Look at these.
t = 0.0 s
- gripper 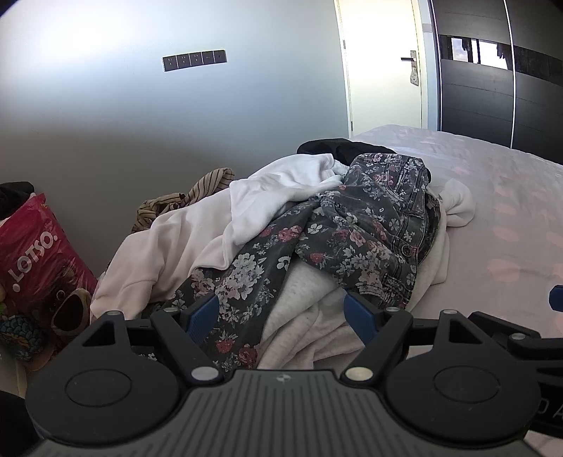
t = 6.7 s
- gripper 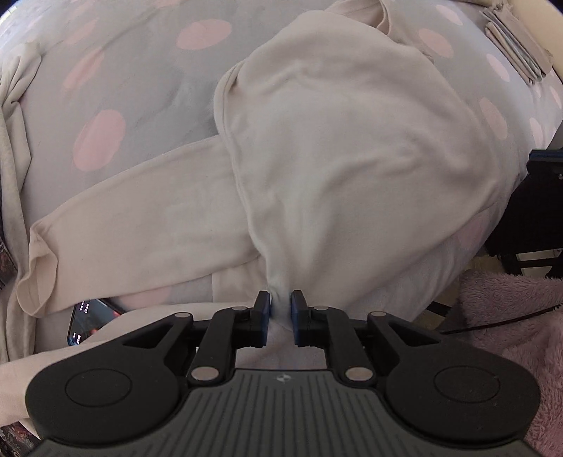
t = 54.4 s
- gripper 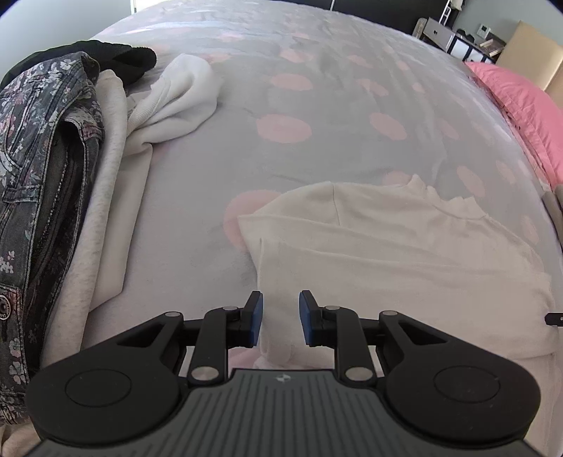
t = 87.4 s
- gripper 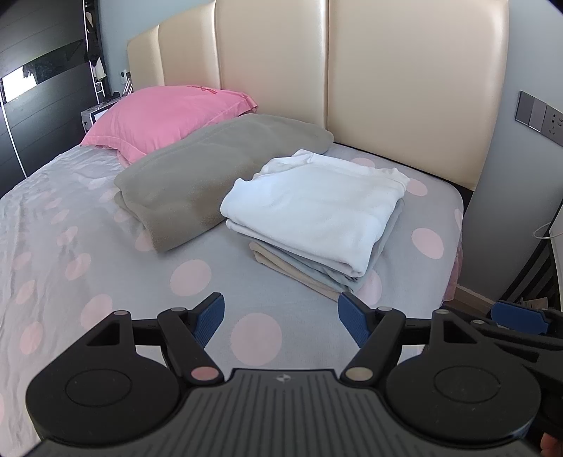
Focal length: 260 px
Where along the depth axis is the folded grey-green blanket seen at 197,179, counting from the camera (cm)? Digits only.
52
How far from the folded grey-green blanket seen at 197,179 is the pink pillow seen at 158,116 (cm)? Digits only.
42
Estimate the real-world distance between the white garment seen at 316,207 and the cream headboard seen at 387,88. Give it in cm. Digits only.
46
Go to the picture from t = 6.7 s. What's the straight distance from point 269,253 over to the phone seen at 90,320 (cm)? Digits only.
18
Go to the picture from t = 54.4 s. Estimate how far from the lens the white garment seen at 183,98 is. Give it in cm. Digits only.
27
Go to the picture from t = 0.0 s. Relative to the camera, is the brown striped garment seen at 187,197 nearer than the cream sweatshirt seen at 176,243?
no
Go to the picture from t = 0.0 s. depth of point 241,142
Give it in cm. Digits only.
165
